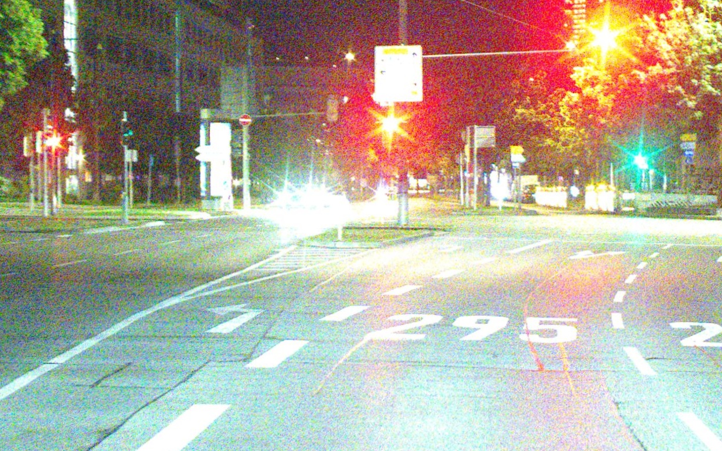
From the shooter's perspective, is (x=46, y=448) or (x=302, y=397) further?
(x=302, y=397)

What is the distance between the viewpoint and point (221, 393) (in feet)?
48.3

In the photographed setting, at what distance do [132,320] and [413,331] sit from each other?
3066mm

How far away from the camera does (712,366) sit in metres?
18.0

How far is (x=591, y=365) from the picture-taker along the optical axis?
1789 centimetres

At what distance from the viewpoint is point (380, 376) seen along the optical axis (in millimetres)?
16199

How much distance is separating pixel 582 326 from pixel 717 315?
356 cm

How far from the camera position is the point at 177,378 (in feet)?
51.3

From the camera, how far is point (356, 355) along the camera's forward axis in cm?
1845

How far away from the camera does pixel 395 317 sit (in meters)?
23.7

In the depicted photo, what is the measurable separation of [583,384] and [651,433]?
3.10 meters

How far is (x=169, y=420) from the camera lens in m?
13.1

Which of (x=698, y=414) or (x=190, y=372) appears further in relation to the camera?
(x=190, y=372)

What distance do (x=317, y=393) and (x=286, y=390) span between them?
0.77ft

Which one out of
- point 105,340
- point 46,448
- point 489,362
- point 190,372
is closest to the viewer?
point 46,448

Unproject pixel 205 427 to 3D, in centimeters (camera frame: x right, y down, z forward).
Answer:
(-99, 128, 1280)

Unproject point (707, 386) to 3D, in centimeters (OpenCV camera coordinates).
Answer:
(276, 127, 1600)

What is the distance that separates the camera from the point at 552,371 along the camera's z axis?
56.7 feet

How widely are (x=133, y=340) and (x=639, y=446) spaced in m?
7.92

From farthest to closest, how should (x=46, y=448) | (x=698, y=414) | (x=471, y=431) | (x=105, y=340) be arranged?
(x=105, y=340), (x=698, y=414), (x=471, y=431), (x=46, y=448)

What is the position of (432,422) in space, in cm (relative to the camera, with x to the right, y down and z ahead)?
(47, 128, 1315)

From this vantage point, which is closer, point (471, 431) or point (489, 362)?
point (471, 431)

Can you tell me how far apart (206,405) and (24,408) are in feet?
4.12
